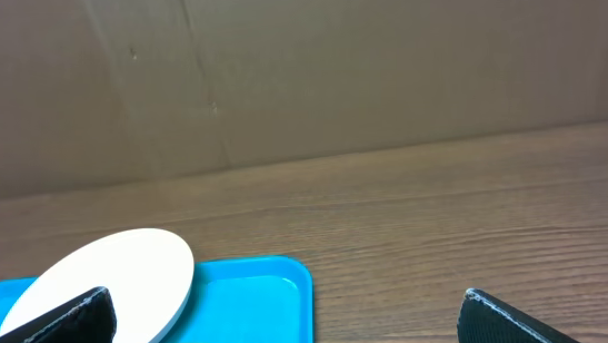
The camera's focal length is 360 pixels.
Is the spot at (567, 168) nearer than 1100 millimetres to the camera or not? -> Yep.
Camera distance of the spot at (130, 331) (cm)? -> The depth is 32.5 centimetres.
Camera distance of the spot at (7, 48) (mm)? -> Estimated at 555 millimetres.
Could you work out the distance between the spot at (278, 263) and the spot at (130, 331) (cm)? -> Roughly 15.2 centimetres.
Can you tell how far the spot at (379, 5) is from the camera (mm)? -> Approximately 518 millimetres.
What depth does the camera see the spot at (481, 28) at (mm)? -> It's roughly 528 millimetres from the lens.
